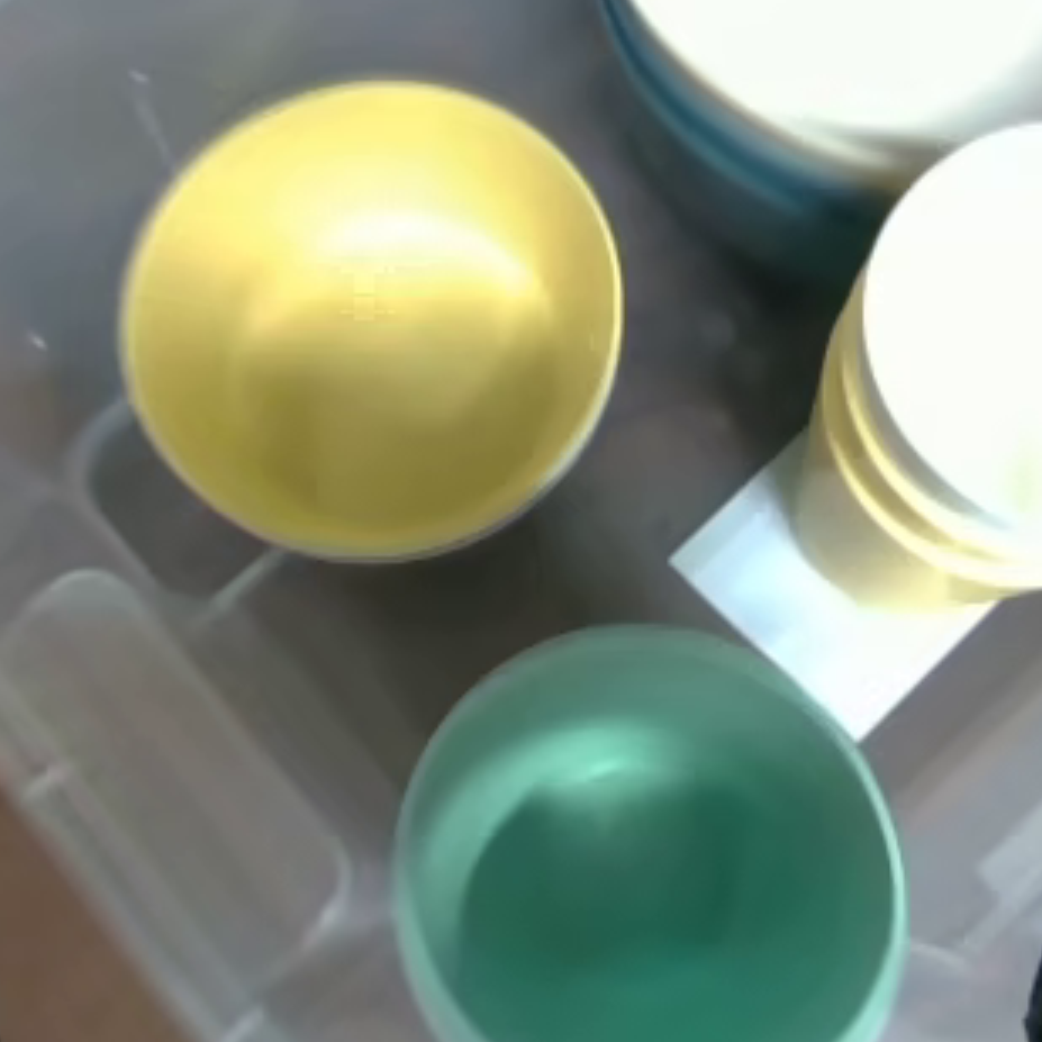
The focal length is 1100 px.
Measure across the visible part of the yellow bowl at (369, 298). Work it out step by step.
Actual size ~ 11.9 cm
Opposite edges: (201, 494), (549, 146)
Size in the image = sqrt((549 - 201)**2 + (494 - 146)**2) = 492 px
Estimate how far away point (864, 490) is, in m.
0.211
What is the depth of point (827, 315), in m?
0.320
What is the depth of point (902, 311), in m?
0.192
